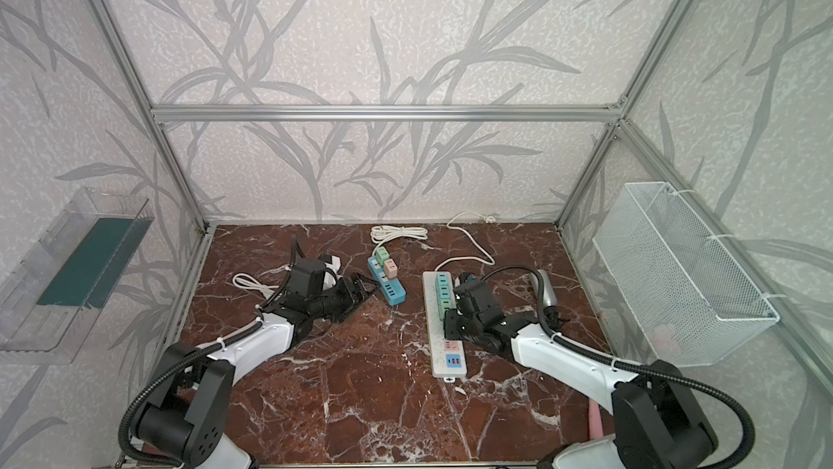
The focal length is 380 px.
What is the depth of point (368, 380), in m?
0.915
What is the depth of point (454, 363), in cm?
90.9
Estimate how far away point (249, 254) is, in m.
1.171
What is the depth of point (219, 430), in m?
0.486
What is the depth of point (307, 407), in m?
0.872
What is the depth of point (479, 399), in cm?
88.4
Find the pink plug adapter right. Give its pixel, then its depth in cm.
(390, 268), 103.6 cm
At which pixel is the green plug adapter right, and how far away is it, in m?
(382, 255), 1.064 m
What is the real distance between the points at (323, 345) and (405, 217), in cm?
53.8
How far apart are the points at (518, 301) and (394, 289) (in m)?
0.353
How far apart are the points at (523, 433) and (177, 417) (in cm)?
71.7
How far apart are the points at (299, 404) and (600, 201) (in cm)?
100.8
